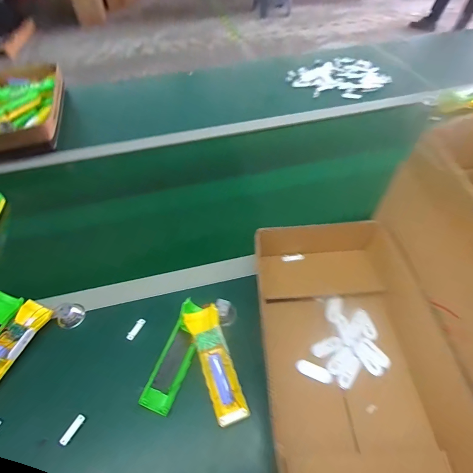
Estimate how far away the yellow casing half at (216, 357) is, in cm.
44.2
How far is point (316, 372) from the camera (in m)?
0.437
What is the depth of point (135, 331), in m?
0.491
